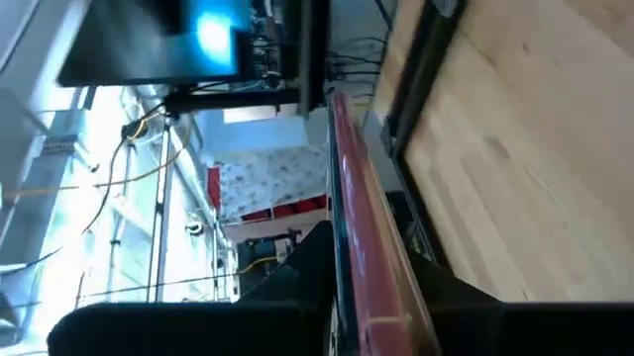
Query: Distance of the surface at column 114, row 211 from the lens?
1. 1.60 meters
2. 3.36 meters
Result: 2
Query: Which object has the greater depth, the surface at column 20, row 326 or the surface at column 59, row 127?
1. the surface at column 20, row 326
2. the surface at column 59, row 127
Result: 2
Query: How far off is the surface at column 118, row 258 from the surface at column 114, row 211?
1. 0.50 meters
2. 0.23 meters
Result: 1
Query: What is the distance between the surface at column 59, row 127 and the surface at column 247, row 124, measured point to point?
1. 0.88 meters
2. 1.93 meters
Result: 2
